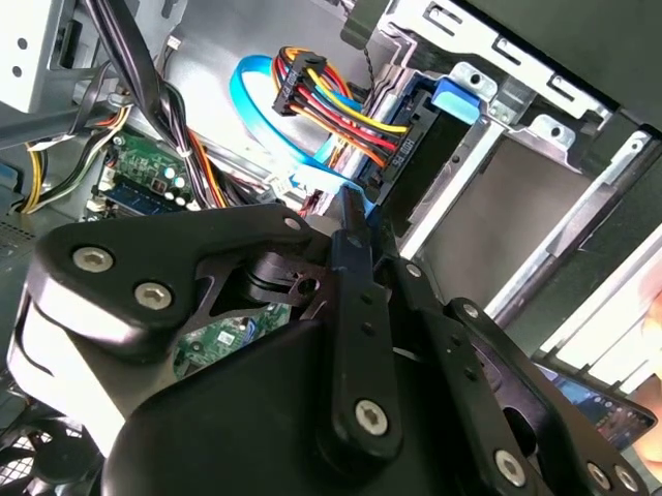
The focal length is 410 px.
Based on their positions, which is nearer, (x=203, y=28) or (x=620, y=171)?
(x=620, y=171)

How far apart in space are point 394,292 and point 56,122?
0.216m

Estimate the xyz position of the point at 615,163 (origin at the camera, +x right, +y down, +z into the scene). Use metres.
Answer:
(0.101, -0.029, 0.142)

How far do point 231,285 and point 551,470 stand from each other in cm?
8.3

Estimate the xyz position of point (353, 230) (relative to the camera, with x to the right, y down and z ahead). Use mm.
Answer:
(7, -4, 126)

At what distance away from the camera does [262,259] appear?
0.104 metres

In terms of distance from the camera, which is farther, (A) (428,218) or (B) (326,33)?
(B) (326,33)

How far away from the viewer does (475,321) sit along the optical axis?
0.376 ft

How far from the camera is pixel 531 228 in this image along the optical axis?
20.1cm

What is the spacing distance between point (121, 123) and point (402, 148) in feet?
0.732

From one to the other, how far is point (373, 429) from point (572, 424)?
5.5cm

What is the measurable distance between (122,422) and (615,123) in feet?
0.532

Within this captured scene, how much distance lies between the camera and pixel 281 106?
0.512 feet

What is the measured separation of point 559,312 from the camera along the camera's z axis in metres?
0.160

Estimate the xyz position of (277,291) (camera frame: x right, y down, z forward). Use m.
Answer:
(-0.014, 0.012, 0.110)

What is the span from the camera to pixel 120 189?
304mm

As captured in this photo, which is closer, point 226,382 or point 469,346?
point 226,382

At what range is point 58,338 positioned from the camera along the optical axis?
0.067 meters

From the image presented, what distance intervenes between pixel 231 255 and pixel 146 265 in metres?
0.022

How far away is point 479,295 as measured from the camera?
8.71 inches

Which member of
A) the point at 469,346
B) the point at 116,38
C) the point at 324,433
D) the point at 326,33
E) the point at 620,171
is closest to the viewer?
the point at 324,433

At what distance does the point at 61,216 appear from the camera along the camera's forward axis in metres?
0.336

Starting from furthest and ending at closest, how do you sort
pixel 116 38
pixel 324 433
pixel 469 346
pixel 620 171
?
pixel 116 38, pixel 620 171, pixel 469 346, pixel 324 433
